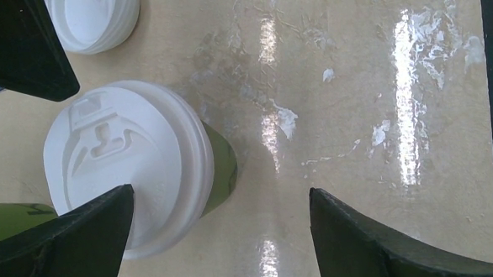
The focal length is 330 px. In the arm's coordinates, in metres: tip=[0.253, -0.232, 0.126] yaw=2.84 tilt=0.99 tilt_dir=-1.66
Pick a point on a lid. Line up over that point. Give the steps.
Lid: pixel (110, 139)
Going straight down, the gripper lands at: (270, 189)
Offset right in the picture ~ -0.052 m
Offset up in the picture ~ 0.026 m
Picture right, in the arm's axes = (cos(yaw), sin(yaw)) = (cos(2.84), sin(2.84)) = (-0.955, 0.297)
Picture up, in the arm's axes = (-sin(yaw), cos(yaw)) = (-0.297, -0.955)
Move = offset right * picture right + offset up * picture up = -0.052 * (-0.955, 0.297) + 0.026 * (-0.297, -0.955) = (0.042, -0.040) m
Goal = tip + move = (0.253, -0.232) + (0.042, -0.040) = (0.295, -0.272) m
Distance to move = sqrt(0.042**2 + (-0.040)**2) = 0.058 m
Lined up already (within 0.02 m)? 0.058 >= 0.02, so no
